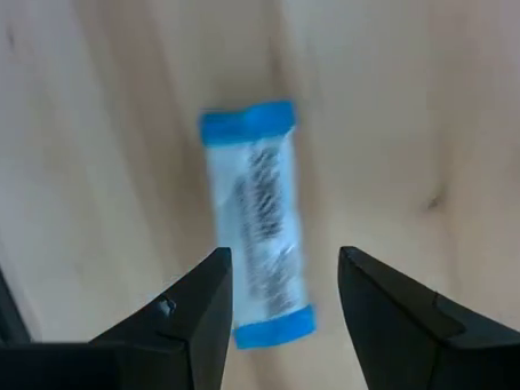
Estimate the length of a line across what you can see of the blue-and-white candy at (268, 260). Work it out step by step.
Actual span: about 8.9 cm
Endpoints: (245, 108), (281, 343)
Apparent span = sqrt((281 - 245)^2 + (343 - 108)^2) = 238 px
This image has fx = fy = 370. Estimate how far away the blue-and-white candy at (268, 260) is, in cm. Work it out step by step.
Distance from the camera = focal length * actual span / apparent span = 370 * 8.9 / 238 = 13.8 cm
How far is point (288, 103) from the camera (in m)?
0.125
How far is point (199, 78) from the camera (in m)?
0.134
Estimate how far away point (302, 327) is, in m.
0.143
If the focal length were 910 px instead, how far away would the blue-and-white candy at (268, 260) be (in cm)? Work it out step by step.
Distance from the camera = focal length * actual span / apparent span = 910 * 8.9 / 238 = 34.0 cm
